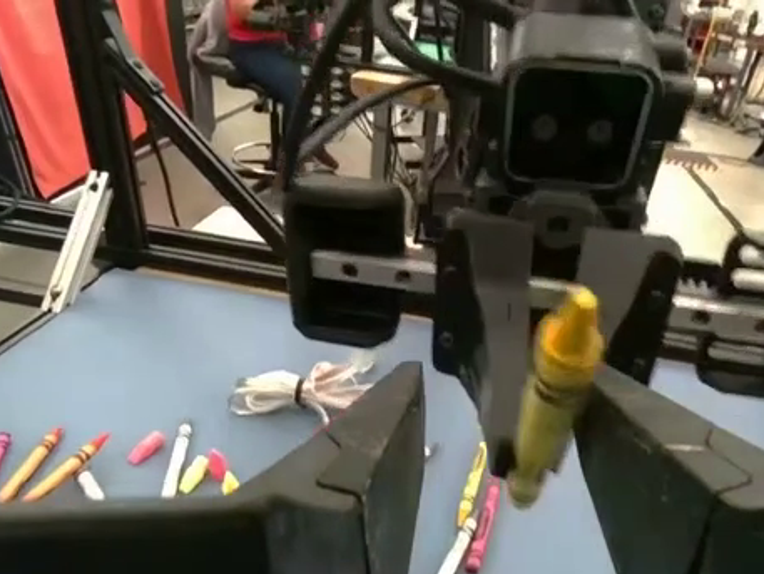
(1) The yellow crayon located at x=196, y=471 doesn't move. Which way, right or left, does the yellow-orange crayon located at x=42, y=449 need to travel in the image to reach it?
Solution: Right.
(2) which way would the orange-red crayon located at x=87, y=451 have to go, left or right, to be in the middle of the frame horizontally?
Solution: Right.
(3) which way vertically in the image should the gripper go to move toward the orange-red crayon located at x=87, y=451, down or up?
Solution: Down.
(4) In the image, which vertical direction moves the gripper away from the yellow crayon located at x=196, y=471?
Solution: Up.
